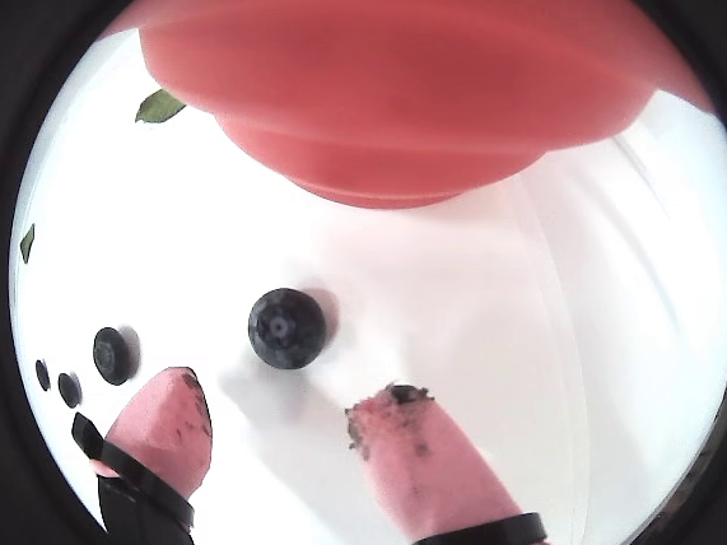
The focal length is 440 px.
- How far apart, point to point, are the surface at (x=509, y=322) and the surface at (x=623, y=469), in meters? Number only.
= 0.044
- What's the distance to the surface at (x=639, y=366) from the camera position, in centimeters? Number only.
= 11.3
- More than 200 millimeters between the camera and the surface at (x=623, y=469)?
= no
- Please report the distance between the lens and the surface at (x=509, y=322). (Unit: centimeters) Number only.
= 12.1
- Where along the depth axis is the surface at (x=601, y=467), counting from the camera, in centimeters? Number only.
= 11.4
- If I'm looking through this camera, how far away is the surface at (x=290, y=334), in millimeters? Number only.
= 133
